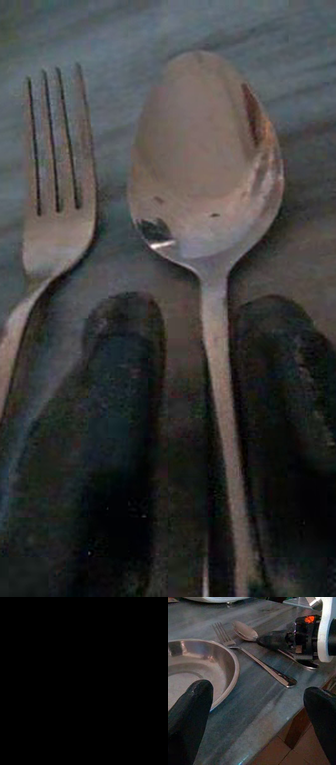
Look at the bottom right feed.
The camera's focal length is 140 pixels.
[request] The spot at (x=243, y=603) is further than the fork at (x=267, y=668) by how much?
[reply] About 280 mm
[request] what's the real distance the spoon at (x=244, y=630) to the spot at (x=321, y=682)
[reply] About 177 mm
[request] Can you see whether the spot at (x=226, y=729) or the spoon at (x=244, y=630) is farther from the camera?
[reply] The spoon at (x=244, y=630)
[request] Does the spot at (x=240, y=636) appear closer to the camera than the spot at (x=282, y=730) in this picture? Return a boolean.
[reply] False
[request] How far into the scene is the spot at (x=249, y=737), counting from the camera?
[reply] About 133 mm
